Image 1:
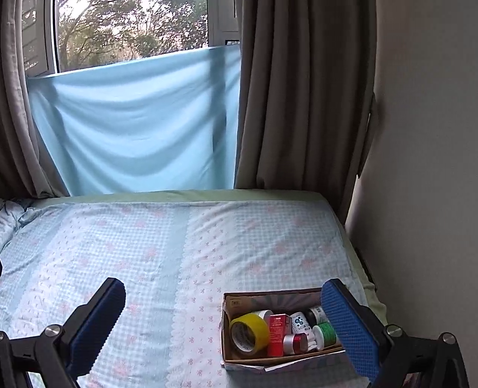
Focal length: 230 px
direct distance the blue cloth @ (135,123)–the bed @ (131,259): 70.2 cm
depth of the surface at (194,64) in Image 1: 92.9 cm
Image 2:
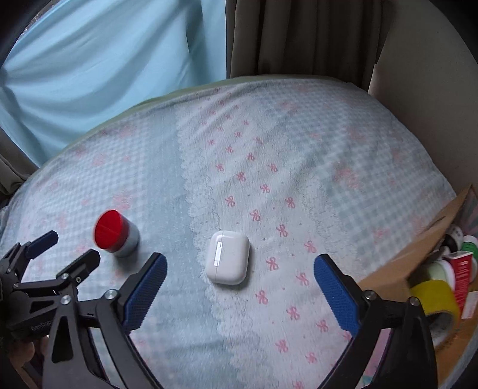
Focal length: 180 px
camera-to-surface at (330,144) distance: 27.6 cm
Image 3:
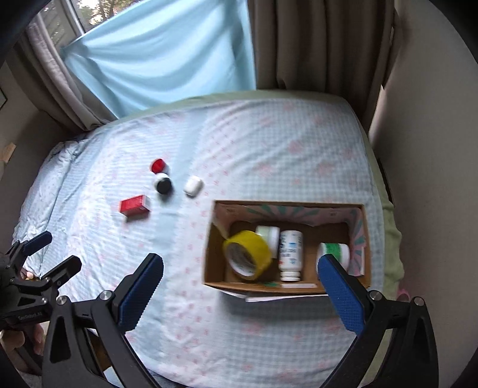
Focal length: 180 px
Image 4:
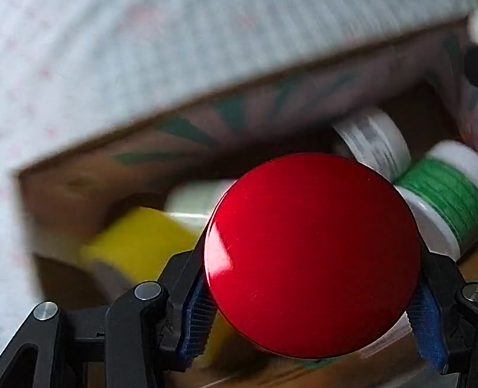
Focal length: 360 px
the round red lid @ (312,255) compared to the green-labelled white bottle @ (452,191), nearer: the round red lid
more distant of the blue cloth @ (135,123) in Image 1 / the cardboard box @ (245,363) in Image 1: the blue cloth
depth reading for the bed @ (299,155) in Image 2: 26.5 cm
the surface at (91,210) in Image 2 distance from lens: 23.9 cm
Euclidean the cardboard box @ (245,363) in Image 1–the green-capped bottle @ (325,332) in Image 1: 20.3 cm
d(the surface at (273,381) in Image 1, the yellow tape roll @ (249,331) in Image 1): 14.2 cm
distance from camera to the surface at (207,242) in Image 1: 77.0 cm
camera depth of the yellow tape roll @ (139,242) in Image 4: 18.6 cm
